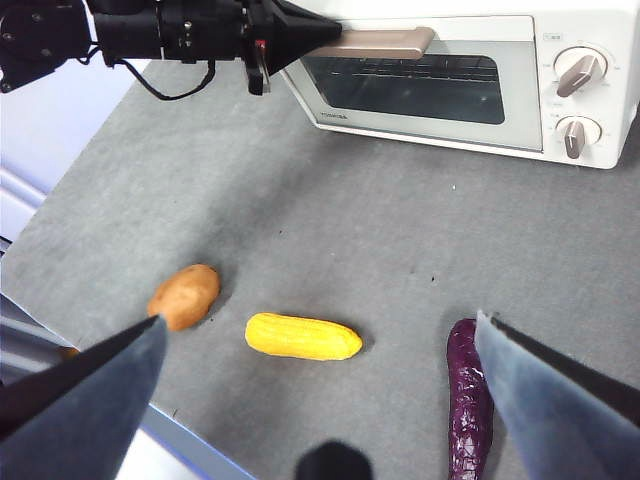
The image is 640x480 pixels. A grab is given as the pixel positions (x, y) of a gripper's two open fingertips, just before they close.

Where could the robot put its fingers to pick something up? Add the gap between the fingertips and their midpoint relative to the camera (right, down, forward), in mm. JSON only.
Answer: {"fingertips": [[299, 370], [314, 315]], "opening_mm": 61, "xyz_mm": [-22, 112, 486]}

